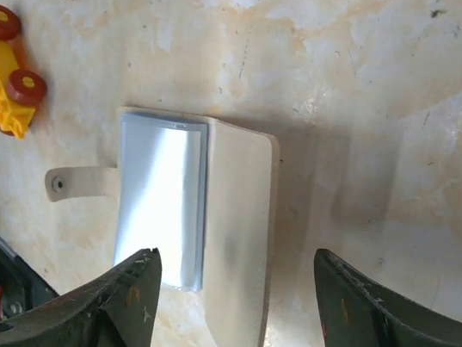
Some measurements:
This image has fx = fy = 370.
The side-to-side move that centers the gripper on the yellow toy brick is 0.174 m left.
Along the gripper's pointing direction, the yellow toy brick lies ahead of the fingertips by 0.175 m.
